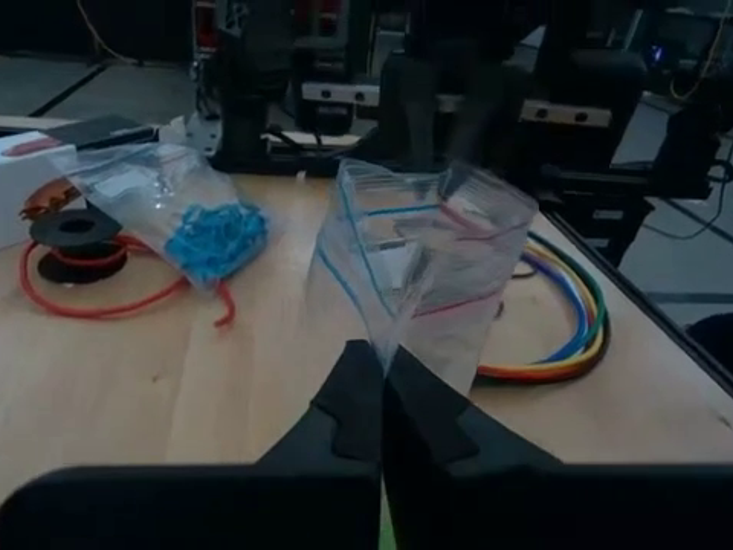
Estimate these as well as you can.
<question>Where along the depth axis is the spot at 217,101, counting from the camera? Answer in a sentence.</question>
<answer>The camera sees the spot at 217,101 at a depth of 56.0 centimeters.</answer>
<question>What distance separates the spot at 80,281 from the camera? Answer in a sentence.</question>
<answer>The distance between the lens and the spot at 80,281 is 36.8 centimeters.</answer>
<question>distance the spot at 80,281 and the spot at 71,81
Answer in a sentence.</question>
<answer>Between the spot at 80,281 and the spot at 71,81, the distance is 398.6 centimeters.</answer>
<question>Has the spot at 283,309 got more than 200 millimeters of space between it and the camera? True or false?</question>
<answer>True</answer>
